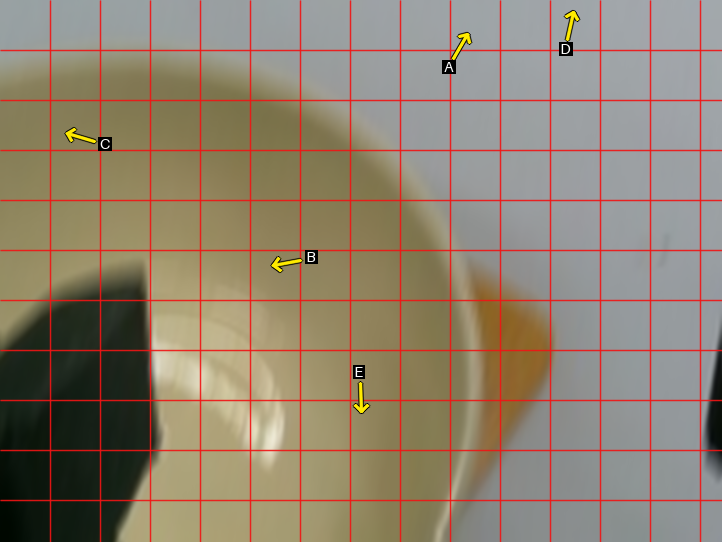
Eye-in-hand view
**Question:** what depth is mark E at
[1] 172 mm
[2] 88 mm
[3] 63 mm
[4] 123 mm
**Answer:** [1] 172 mm

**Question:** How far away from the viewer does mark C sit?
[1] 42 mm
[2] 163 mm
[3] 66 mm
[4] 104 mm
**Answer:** [2] 163 mm

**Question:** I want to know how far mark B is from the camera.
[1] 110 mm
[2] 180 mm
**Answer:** [2] 180 mm

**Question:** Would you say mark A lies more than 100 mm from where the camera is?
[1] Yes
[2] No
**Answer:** [1] Yes

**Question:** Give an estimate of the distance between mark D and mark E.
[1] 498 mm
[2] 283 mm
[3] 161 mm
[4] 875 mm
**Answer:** [3] 161 mm

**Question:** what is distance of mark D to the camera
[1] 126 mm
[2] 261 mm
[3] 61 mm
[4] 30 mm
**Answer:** [2] 261 mm

